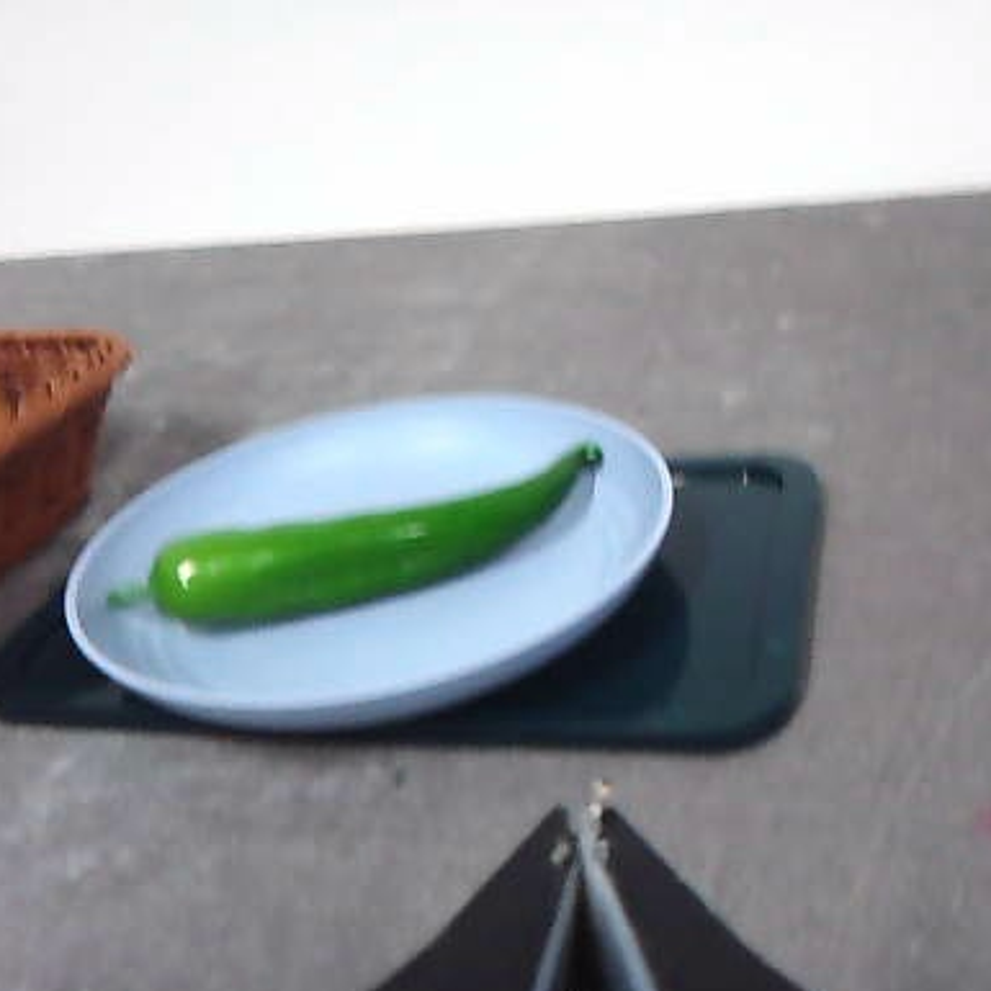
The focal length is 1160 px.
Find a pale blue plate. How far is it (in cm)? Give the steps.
Location: (410, 655)
Edge pixels: (76, 638), (671, 489)
Span in pixels = √((671 − 76)² + (638 − 489)²) = 613 px
Real span ≈ 19.1 cm
Depth = focal length × real span / span in pixels = 1160 × 19.1 / 613 = 36.1 cm
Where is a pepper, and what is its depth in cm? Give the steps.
Location: (271, 572)
Edge pixels: (115, 606), (559, 503)
Span in pixels = √((559 − 115)² + (606 − 503)²) = 456 px
Real span ≈ 15.2 cm
Depth = focal length × real span / span in pixels = 1160 × 15.2 / 456 = 38.7 cm
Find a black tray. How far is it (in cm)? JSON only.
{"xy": [696, 667], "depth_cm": 34.6}
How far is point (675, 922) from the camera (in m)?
0.100
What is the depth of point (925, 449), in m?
0.437
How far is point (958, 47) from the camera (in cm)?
64.0
